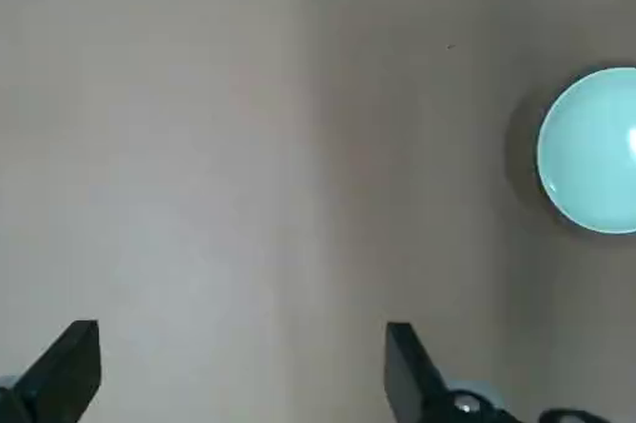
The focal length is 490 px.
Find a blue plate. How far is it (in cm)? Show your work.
Location: (604, 134)
Opposite edges: (603, 70), (603, 232)
Apparent size = 232 - 70 = 162 px
Real size ≈ 19.5 cm
Distance from the camera = focal length · real size / apparent size = 490 · 19.5 / 162 = 59.0 cm
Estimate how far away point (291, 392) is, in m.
0.623
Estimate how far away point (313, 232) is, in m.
0.606
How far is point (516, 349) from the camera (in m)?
0.619
